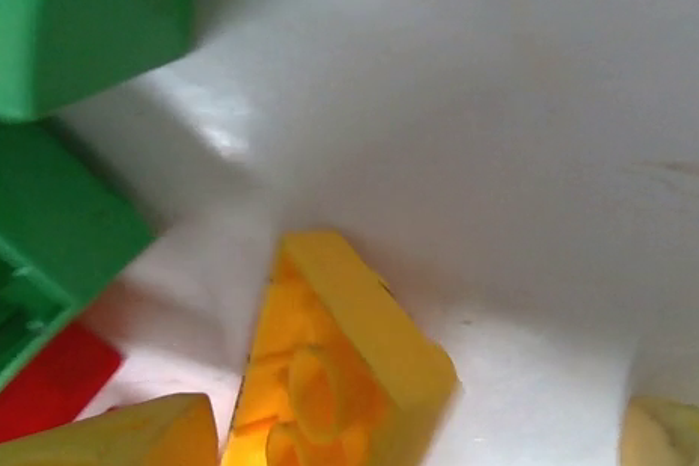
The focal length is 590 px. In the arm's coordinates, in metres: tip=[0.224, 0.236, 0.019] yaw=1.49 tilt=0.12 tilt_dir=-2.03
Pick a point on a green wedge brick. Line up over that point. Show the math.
Green wedge brick: pixel (33, 234)
Spot straight below the gripper: (420, 424)
Error right in the image ≈ -0.047 m
Error up in the image ≈ 0.037 m
Image right, in the arm's axes = (cos(yaw), sin(yaw)) = (cos(1.49), sin(1.49)) = (0.081, 0.997)
Image up, in the arm's axes = (-sin(yaw), cos(yaw)) = (-0.997, 0.081)
Move = error right × image right + error up × image up = -0.047 × (0.081, 0.997) + 0.037 × (-0.997, 0.081) = (-0.041, -0.044) m
New position = tip + move = (0.224, 0.236) + (-0.041, -0.044) = (0.183, 0.192) m
Length of the move = √((-0.041)² + (-0.044)²) = 0.060 m
Lined up before moving (within 0.02 m)? 0.060 ≥ 0.02, so no
